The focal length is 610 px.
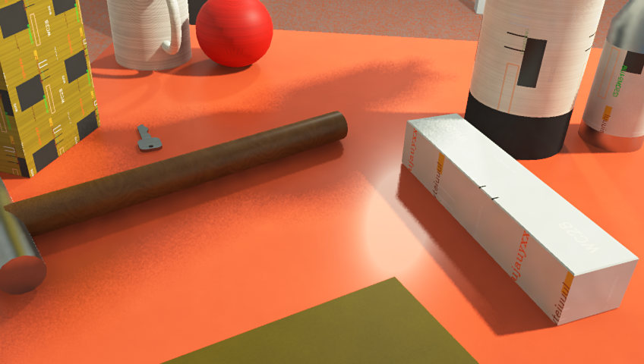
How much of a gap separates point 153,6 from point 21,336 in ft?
1.245

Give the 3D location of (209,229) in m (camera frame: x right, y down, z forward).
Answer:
(-0.077, 0.032, 0.413)

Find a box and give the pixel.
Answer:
(519, 220)

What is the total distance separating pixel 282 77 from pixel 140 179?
256mm

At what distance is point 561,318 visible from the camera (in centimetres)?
34.6

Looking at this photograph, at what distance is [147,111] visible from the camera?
22.00 inches

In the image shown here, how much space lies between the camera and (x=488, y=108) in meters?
0.503

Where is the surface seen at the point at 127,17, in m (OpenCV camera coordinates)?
(-0.194, -0.165, 0.610)

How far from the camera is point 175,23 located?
1.928 feet

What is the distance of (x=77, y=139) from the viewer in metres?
0.504

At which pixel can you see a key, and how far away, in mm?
(147, 140), 508 mm

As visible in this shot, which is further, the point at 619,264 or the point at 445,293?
the point at 445,293

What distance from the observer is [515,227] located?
1.215 ft

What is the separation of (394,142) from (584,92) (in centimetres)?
24.6

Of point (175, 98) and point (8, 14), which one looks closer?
point (8, 14)

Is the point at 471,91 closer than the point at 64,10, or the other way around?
the point at 64,10

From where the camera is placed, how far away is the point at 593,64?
0.707 m

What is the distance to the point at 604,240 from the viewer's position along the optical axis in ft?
1.165

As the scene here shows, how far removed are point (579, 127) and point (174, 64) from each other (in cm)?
40.9
